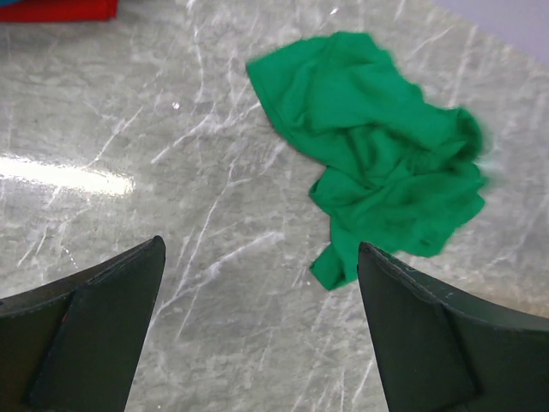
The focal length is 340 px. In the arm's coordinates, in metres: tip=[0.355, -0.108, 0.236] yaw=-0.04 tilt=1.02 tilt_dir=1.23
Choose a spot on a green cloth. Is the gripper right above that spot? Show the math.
Green cloth: pixel (399, 184)
Where the gripper would land: (176, 237)
Offset right in the picture ≈ 0.278 m
Offset up in the picture ≈ 0.071 m
Picture right, in the arm's axes = (cos(yaw), sin(yaw)) = (cos(-0.04), sin(-0.04)) = (0.999, -0.040)
Picture up, in the arm's axes = (-sin(yaw), cos(yaw)) = (0.040, 0.999)
Move = offset right · picture right + offset up · picture up = 0.278 · (0.999, -0.040) + 0.071 · (0.040, 0.999) = (0.281, 0.060) m
New position = tip + move = (0.355, -0.108) + (0.281, 0.060) = (0.636, -0.048) m
Distance to move = √(0.281² + 0.060²) = 0.287 m
Lined up (within 0.02 m)? 0.287 ≥ 0.02, so no
